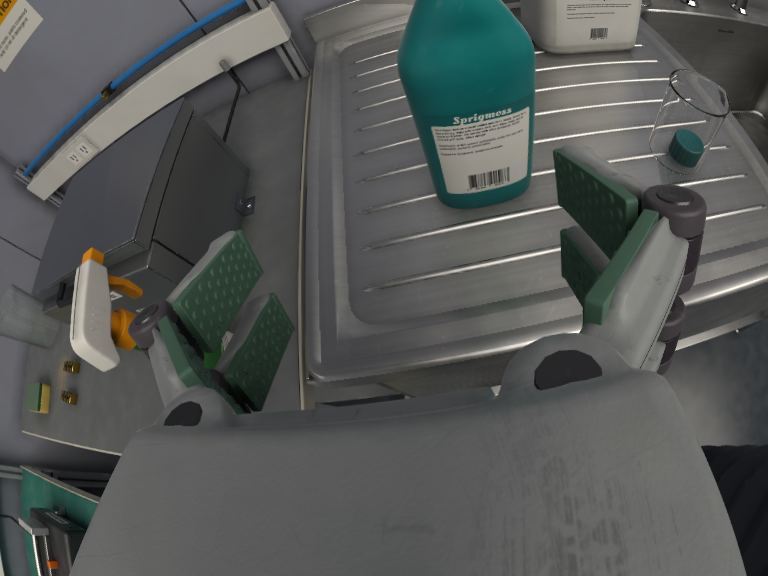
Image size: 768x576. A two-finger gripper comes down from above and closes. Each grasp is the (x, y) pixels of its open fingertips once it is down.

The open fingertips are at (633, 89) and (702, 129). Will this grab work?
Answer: No

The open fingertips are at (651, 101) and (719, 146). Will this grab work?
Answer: Yes

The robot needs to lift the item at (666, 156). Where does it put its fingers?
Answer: [[647, 101], [719, 150]]

